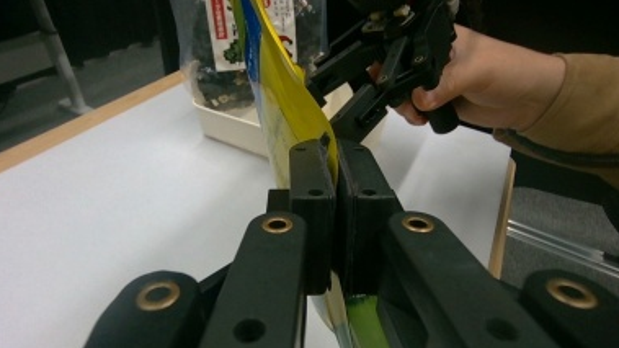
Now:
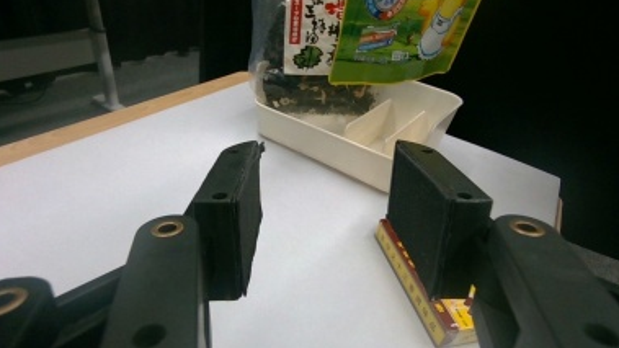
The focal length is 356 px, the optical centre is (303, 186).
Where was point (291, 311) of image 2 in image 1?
hidden
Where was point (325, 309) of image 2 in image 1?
hidden
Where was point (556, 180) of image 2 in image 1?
[506, 149]
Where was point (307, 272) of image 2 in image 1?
hidden
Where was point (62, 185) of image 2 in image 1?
out of view
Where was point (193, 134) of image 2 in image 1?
[136, 144]
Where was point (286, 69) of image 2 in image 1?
[218, 66]
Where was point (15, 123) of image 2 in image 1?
out of view
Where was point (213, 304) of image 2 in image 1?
hidden
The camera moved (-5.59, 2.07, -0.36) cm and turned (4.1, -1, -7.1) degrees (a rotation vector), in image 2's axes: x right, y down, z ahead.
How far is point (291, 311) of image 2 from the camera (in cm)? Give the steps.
In image 1: hidden, so can't triangulate
Depth ≈ 27.3 cm
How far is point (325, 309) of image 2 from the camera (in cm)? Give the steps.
In image 1: hidden, so can't triangulate
Depth ≈ 27.9 cm
